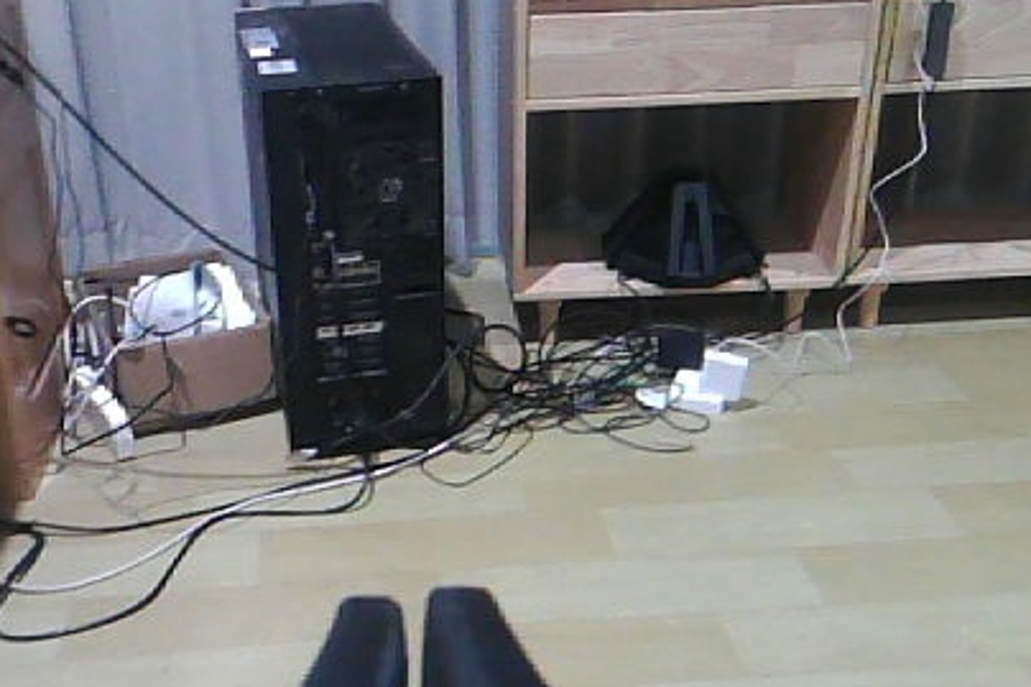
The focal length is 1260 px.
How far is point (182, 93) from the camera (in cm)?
238.2
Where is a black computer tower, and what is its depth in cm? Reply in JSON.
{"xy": [345, 118], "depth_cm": 170.7}
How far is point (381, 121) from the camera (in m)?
1.72
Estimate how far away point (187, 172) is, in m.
2.45
